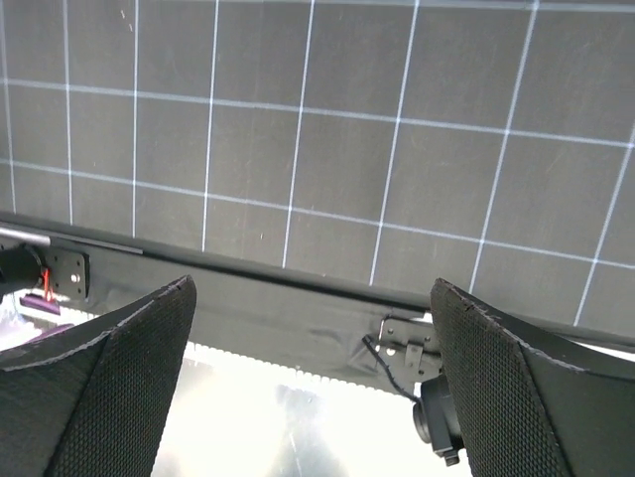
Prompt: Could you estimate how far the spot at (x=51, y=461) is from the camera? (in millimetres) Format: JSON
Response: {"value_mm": 72}

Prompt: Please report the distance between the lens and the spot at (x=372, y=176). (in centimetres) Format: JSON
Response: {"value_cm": 41.3}

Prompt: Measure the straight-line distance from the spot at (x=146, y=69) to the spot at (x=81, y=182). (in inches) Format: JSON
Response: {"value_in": 7.1}

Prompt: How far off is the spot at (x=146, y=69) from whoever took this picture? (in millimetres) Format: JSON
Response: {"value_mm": 459}

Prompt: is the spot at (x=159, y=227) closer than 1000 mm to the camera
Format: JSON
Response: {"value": true}

